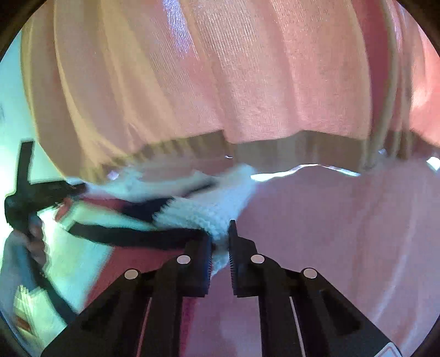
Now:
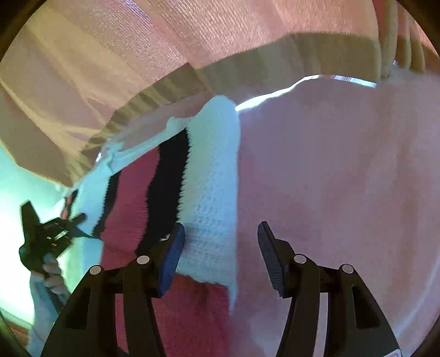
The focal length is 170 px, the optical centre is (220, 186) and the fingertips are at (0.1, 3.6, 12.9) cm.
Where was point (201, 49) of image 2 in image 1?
[238, 130]
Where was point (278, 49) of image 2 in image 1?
[291, 142]
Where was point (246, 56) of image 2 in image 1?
[267, 143]
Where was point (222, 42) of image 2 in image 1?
[254, 129]
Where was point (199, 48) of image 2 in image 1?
[236, 129]
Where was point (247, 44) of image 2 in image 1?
[270, 134]
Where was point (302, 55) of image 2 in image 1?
[308, 148]
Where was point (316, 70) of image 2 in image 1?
[316, 160]
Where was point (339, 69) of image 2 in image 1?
[333, 161]
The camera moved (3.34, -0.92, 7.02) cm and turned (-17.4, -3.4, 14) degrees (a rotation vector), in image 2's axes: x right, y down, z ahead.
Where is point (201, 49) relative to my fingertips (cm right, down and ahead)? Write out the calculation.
In image 1: (238, 130)
Lens distortion: too large to triangulate
Depth ~ 15.0 cm
Right of the camera ~ -2.3 cm
Down from the camera ~ -16.3 cm
From the fingertips = (right, down, depth) - fingertips = (-2.3, -16.3, 15.0) - (0.1, 3.6, 12.9) = (-2.4, -19.9, 2.1) cm
Between the fingers? no
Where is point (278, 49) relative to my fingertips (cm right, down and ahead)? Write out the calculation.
In image 1: (291, 142)
Lens distortion: too large to triangulate
Depth ~ 15.4 cm
Right of the camera ~ 7.4 cm
Down from the camera ~ -17.5 cm
From the fingertips = (right, down, depth) - fingertips = (7.4, -17.5, 15.4) - (0.1, 3.6, 12.9) = (7.3, -21.1, 2.5) cm
Between the fingers? no
